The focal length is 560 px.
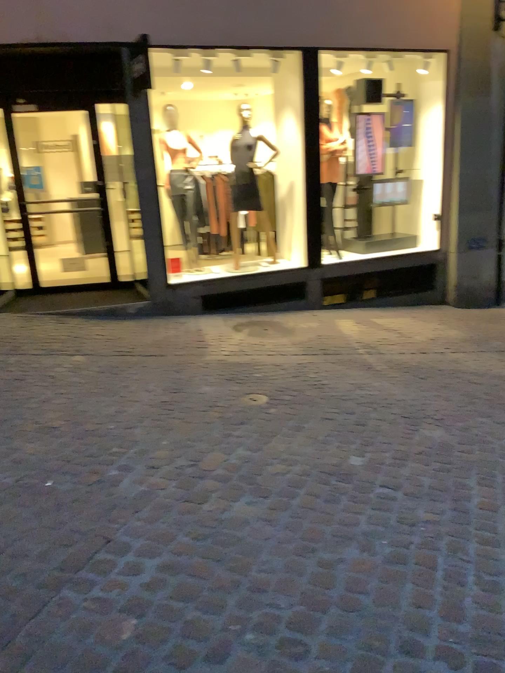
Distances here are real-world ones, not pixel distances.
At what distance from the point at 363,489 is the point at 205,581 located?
0.94 metres

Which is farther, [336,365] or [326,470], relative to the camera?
[336,365]

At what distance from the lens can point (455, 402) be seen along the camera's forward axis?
3736 millimetres

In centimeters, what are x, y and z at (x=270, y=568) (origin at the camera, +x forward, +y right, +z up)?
(197, 7, -85)

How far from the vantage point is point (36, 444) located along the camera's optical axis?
295cm

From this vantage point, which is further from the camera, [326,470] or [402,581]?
[326,470]

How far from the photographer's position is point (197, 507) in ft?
7.74

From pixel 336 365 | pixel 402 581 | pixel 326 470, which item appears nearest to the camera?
pixel 402 581

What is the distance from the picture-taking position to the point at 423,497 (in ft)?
8.14

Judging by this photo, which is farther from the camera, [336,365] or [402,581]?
[336,365]

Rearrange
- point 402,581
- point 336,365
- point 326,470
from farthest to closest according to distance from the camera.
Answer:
point 336,365 → point 326,470 → point 402,581

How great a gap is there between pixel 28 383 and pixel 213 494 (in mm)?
2069

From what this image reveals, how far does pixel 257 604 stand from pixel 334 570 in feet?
1.07

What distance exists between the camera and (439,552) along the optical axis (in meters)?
2.08

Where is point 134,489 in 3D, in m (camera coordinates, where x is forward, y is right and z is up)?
(2.49, -0.52, -0.72)

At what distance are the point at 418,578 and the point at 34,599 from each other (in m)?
1.29

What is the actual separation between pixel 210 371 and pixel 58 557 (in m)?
2.43

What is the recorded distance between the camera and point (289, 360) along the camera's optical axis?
4738mm

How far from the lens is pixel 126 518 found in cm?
227

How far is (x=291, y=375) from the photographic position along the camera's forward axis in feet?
14.1

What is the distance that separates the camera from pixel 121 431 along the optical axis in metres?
3.13

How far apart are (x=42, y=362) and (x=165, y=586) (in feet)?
9.74

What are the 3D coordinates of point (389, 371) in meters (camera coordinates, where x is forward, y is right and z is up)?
(4.54, 1.12, -0.34)
